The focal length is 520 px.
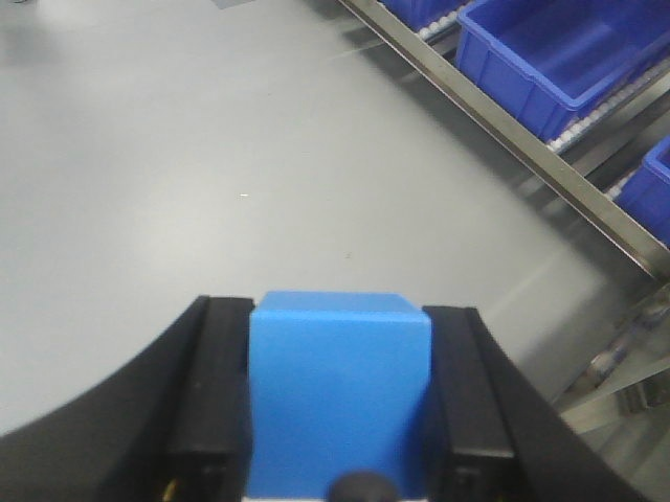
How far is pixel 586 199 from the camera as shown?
3.878 ft

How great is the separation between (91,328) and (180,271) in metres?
0.212

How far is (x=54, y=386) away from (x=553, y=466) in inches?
43.66

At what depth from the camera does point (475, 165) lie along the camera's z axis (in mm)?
1455

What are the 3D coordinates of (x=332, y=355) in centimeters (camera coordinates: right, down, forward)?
(0.2, 2.7, 11.0)

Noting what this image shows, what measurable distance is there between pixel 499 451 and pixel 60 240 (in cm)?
123.2

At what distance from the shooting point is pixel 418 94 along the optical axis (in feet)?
5.171

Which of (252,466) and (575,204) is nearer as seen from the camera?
(252,466)

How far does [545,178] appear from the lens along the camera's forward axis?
4.119 feet

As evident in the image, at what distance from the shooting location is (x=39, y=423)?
80 mm

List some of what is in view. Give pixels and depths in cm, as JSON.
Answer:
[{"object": "blue block", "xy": [340, 392], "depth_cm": 11.2}]

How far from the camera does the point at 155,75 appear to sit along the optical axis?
146.2 cm

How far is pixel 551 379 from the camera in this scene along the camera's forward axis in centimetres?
115.8

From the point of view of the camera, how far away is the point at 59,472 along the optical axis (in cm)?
6.4

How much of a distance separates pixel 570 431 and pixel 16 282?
1210mm

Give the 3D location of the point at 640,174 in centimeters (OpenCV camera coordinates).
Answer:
(63.8, -11.0, 104.1)

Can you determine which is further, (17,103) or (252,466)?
(17,103)

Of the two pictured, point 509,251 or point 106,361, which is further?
point 509,251
